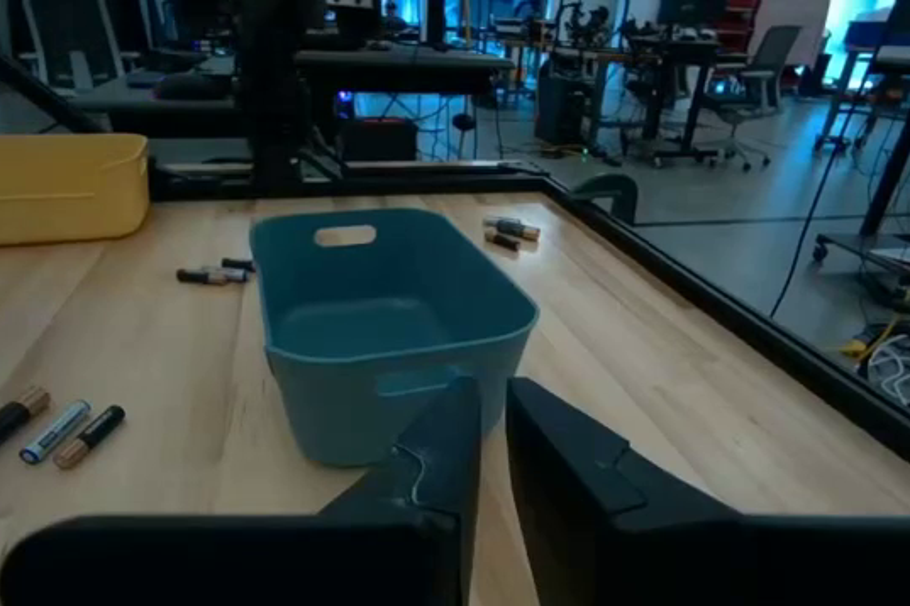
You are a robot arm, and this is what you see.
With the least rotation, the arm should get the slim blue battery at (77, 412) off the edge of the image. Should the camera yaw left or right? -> Right.
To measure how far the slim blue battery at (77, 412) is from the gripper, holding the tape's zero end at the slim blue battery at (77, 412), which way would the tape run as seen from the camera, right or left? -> Right.
